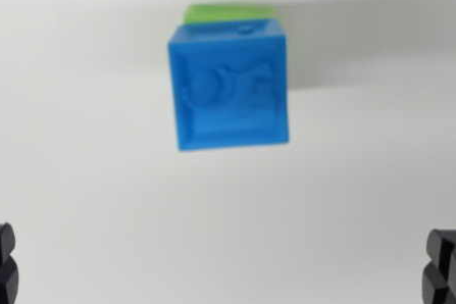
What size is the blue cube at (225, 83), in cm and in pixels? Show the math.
True span ≈ 5.2 cm
Endpoints: (173, 88), (286, 79)
Span in pixels = √((286 − 173)² + (88 − 79)²) = 113 px
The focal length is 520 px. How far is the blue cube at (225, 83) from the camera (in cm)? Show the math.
Depth = focal length × true span / span in pixels = 520 × 5.2 / 113 = 23.9 cm
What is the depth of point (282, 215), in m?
0.38
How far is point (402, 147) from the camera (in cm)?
35.8
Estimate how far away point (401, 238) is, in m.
0.38
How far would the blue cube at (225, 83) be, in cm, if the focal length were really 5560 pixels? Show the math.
Depth = focal length × true span / span in pixels = 5560 × 5.2 / 113 = 255.9 cm
